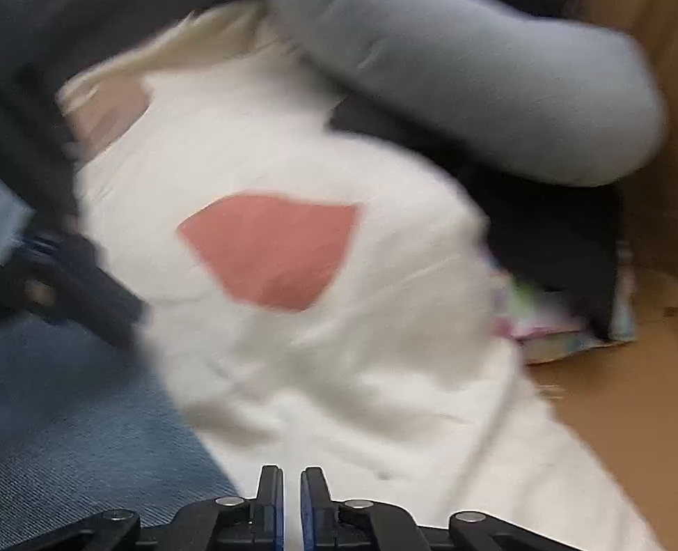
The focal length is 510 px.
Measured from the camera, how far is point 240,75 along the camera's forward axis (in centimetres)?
31.2

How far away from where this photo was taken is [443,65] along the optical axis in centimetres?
23.4

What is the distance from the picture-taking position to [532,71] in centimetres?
23.1

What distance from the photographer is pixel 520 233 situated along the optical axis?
0.262 meters

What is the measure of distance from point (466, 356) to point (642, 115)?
183 mm

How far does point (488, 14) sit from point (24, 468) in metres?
0.290

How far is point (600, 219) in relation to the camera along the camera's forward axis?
28.5 cm

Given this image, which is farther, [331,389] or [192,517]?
[331,389]

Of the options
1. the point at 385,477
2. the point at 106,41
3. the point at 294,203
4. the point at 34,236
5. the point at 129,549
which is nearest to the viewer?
the point at 129,549

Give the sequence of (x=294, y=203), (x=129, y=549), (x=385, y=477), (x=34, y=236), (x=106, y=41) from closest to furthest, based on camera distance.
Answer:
(x=129, y=549) < (x=34, y=236) < (x=385, y=477) < (x=294, y=203) < (x=106, y=41)

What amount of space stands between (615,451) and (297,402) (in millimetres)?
182

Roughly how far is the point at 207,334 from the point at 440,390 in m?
0.100

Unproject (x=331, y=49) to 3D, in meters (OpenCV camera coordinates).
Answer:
(-0.002, -0.123, 0.262)

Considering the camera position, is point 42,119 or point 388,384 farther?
point 388,384

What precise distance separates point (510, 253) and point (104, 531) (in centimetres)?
23.3

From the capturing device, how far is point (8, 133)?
142 mm

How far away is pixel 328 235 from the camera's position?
0.718 feet

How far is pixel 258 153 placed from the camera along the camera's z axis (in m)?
0.242

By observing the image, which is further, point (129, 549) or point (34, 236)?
point (34, 236)

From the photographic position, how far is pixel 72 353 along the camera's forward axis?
0.182 metres

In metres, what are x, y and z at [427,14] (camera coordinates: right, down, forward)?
(0.045, -0.130, 0.230)

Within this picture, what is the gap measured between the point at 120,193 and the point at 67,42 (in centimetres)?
16.1

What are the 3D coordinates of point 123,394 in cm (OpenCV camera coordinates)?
(-7.9, 4.3, 17.5)
